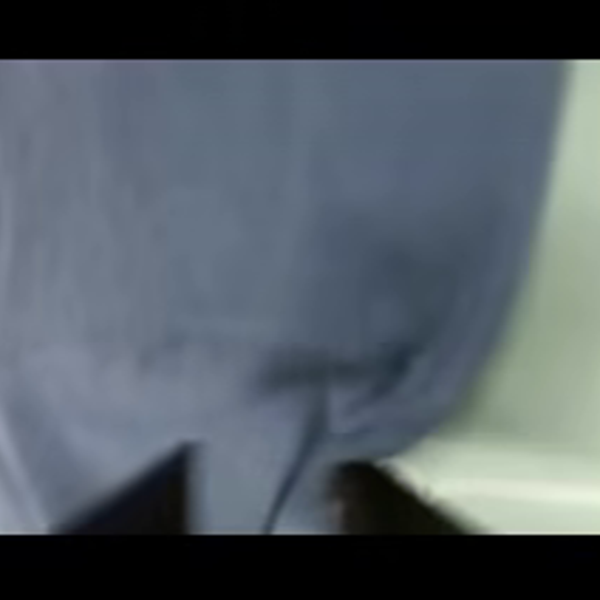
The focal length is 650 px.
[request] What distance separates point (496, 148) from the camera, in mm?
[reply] 131 mm
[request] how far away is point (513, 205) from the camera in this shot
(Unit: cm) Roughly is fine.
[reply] 13 cm
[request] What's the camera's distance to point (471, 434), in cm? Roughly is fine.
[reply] 16 cm
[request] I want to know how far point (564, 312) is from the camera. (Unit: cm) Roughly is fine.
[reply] 14 cm
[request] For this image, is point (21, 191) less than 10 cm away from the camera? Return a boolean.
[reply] false
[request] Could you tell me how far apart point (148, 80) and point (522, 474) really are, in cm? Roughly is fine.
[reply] 13 cm
